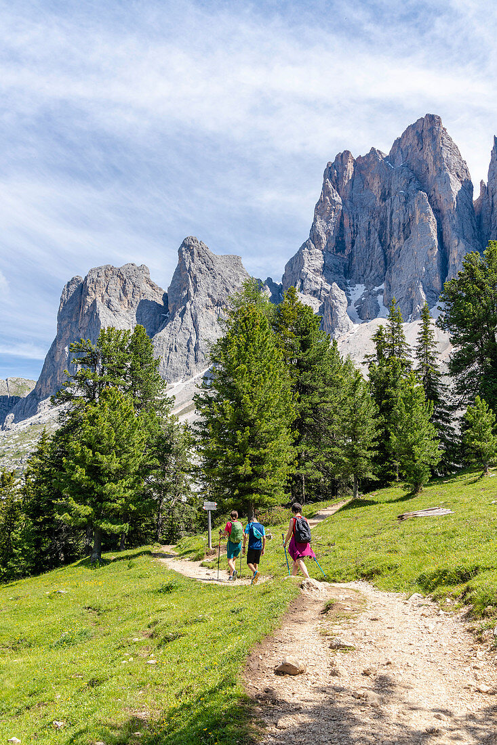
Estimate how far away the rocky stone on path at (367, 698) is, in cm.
521.9
